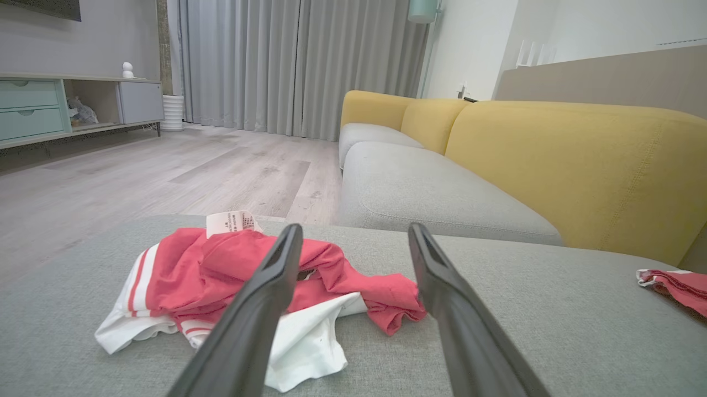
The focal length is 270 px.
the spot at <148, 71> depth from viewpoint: 2658 mm
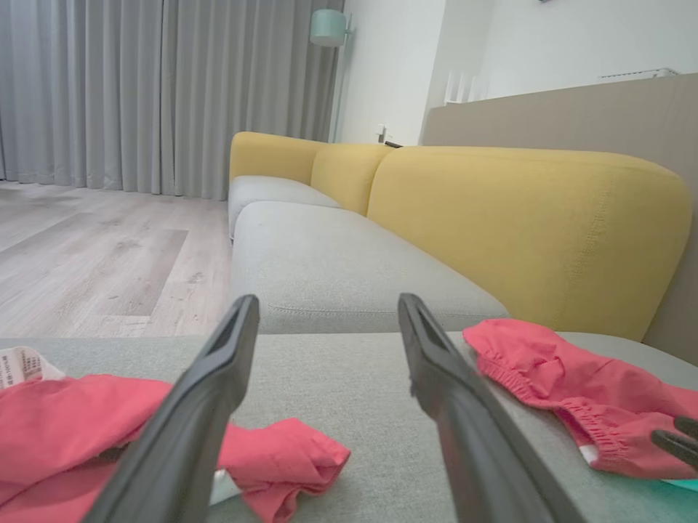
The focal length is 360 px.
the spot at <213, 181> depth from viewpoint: 3383 mm
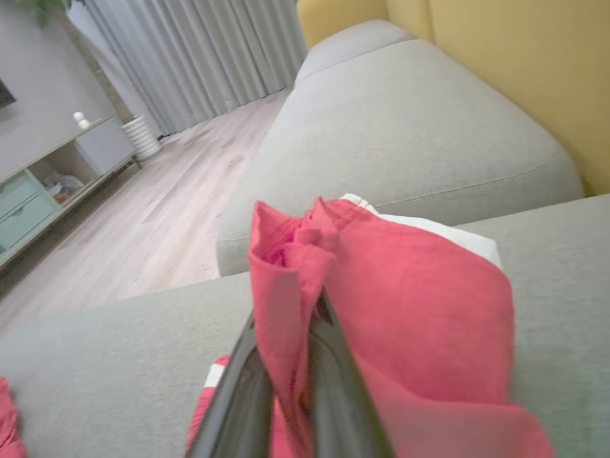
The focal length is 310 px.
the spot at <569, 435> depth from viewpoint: 143 mm
